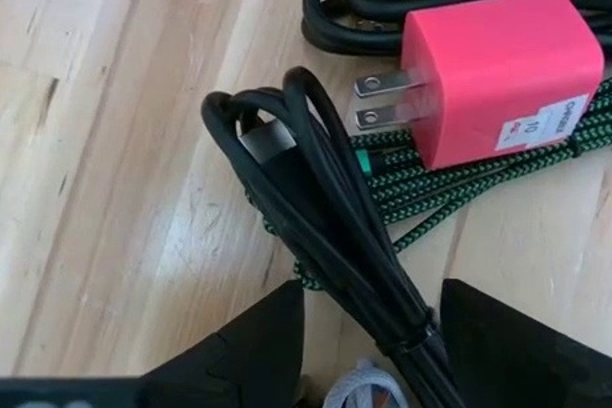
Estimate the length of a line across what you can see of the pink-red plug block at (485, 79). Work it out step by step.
Physical size ≈ 6.6 cm
Edges: (366, 100), (603, 60)
Size in pixels = sqrt((603 - 366)^2 + (100 - 60)^2) = 240 px
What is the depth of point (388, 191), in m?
0.134
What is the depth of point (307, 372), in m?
0.134
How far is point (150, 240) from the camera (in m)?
0.136
